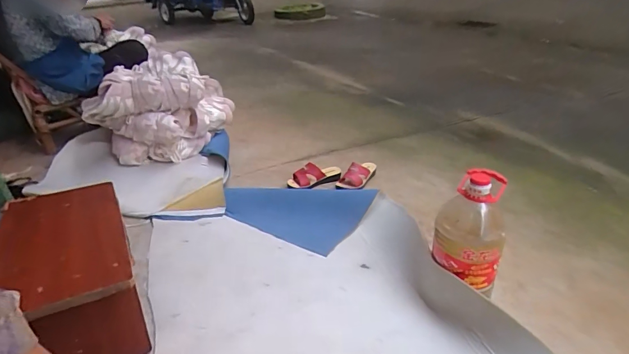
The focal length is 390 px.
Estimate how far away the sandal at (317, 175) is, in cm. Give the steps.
Edges: (292, 175), (340, 175)
Real size ≈ 18.7 cm
Size in the image = 340 - 292 = 48 px
Distance from the camera = focal length · real size / size in the image = 390 · 18.7 / 48 = 151.9 cm
